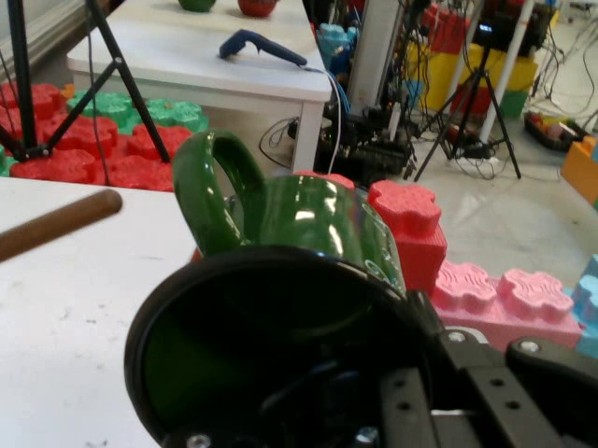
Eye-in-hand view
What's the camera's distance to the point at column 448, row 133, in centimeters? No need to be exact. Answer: Roughly 271 centimeters
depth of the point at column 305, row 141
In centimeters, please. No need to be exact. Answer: Roughly 140 centimeters
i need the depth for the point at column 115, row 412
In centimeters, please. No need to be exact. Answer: Roughly 48 centimeters
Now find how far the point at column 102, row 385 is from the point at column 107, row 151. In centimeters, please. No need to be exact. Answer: Roughly 69 centimeters
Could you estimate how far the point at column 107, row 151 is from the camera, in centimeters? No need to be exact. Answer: Roughly 110 centimeters
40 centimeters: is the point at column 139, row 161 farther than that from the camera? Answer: Yes
